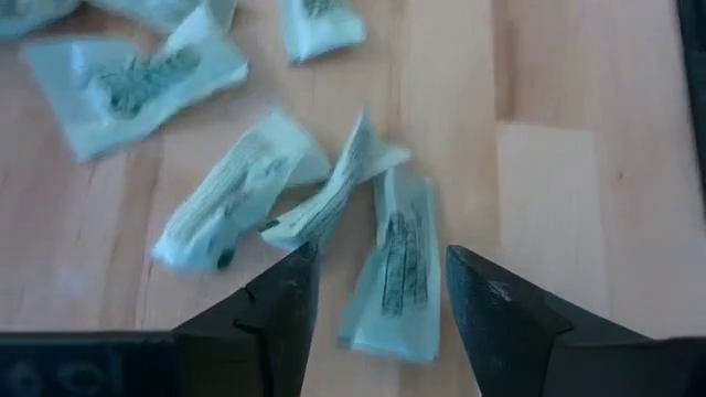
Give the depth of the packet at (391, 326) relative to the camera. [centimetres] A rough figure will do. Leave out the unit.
12
